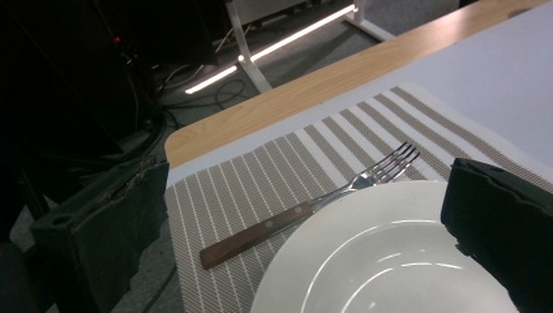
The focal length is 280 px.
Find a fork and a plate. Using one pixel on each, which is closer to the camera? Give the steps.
Fork: pixel (377, 175), depth ~ 25.3 cm
Plate: pixel (371, 258), depth ~ 18.9 cm
Depths: 18.9 < 25.3
Closer to the camera: plate
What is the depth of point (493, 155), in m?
0.24
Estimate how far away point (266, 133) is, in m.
0.32
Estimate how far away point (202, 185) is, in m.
0.28
